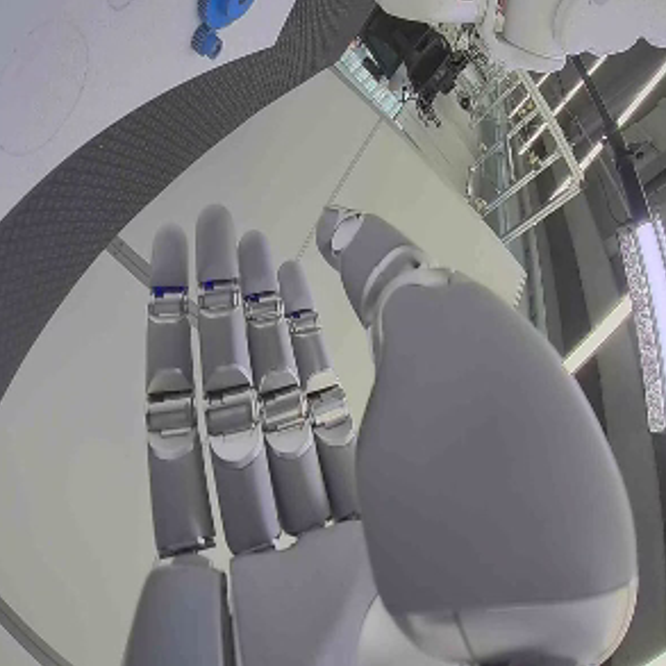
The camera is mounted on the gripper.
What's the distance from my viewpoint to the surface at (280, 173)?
Roughly 100.1 centimetres.

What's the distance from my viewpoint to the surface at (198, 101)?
Roughly 28.3 centimetres.

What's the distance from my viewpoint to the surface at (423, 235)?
Roughly 109.5 centimetres.

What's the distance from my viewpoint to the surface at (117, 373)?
Roughly 93.6 centimetres.

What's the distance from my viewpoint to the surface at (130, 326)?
Roughly 96.2 centimetres.

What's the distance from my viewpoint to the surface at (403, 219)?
Roughly 108.0 centimetres.

